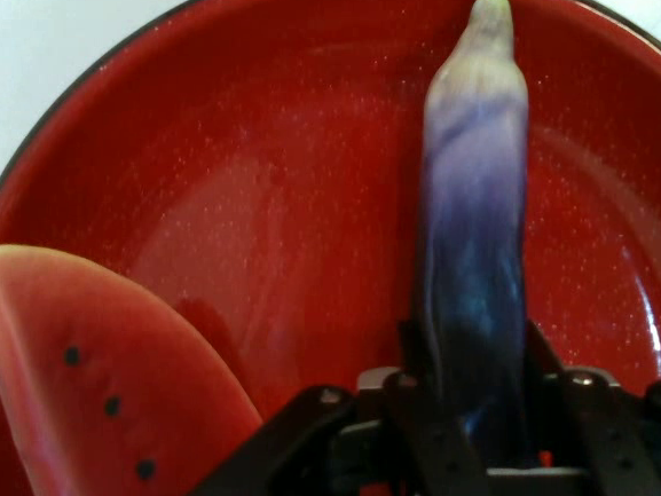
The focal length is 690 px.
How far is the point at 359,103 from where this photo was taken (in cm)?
22.9

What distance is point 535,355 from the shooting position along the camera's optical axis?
155 mm

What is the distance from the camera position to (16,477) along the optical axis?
0.204 meters

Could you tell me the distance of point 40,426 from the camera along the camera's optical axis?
150 mm

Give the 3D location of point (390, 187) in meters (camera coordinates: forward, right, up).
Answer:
(0.226, 0.019, 0.020)

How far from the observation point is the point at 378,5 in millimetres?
211

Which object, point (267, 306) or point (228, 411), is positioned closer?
point (228, 411)

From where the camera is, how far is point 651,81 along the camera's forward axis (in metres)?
0.193

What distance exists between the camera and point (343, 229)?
0.739ft

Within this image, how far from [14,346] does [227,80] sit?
10.9cm

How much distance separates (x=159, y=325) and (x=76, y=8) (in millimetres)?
130

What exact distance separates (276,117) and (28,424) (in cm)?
12.3

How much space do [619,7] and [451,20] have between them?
0.064m

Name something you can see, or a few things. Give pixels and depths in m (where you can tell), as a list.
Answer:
- watermelon slice (102, 378): 0.165 m
- purple eggplant (475, 228)

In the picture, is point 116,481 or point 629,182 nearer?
point 116,481

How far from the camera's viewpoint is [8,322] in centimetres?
15.5

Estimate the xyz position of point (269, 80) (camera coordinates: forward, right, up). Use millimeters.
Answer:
(227, -20, 55)

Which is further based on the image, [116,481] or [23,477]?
[23,477]
